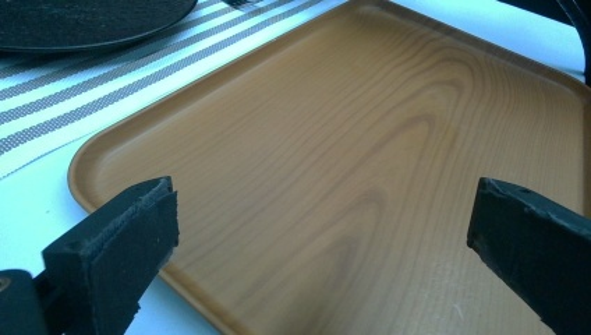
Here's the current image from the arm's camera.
Prompt: How much farther from the camera is the point at 276,108 than the point at 292,254? Report lengths in centimetres.
Response: 6.9 cm.

Prompt: How much farther from the camera is the bare tray at 335,159 than the point at 212,309? Report lengths in centimetres.
Response: 6.7 cm.

Prompt: How much farther from the camera is the point at 551,103 than the point at 556,298? Report lengths in centimetres.
Response: 22.3 cm.

Prompt: Give the depth of the point at 10,197 relative to the camera. Report lengths in centimetres.
Response: 15.1 cm.

Prompt: Camera-to-point at 278,155 range? Report lengths in centimetres.
Response: 19.3 cm.

Prompt: Next, the distance between the point at 278,155 and the bare tray at 335,159. Report lengths in centimetres.
Response: 3.7 cm.

Prompt: Kindly provide the distance between the point at 551,103 and the point at 212,309. Report lengths in centimetres.
Response: 34.3 cm.

